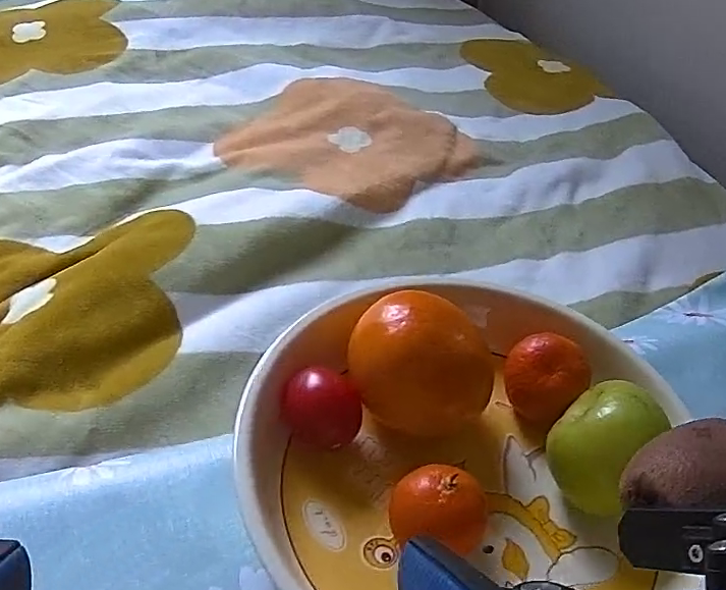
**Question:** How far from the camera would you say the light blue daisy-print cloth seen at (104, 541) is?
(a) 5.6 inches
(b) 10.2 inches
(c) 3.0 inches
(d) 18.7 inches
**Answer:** (b) 10.2 inches

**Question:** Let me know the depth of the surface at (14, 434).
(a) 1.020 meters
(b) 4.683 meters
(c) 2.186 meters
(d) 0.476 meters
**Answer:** (d) 0.476 meters

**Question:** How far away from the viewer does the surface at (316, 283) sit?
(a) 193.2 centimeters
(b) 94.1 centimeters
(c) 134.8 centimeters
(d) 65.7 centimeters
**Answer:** (d) 65.7 centimeters

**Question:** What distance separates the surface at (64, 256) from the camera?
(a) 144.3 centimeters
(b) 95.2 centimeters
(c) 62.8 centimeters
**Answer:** (c) 62.8 centimeters

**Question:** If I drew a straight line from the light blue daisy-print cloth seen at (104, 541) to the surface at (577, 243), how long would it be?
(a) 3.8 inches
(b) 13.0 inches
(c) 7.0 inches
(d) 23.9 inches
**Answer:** (d) 23.9 inches

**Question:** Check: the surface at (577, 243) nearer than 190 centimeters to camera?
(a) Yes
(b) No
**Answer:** (a) Yes

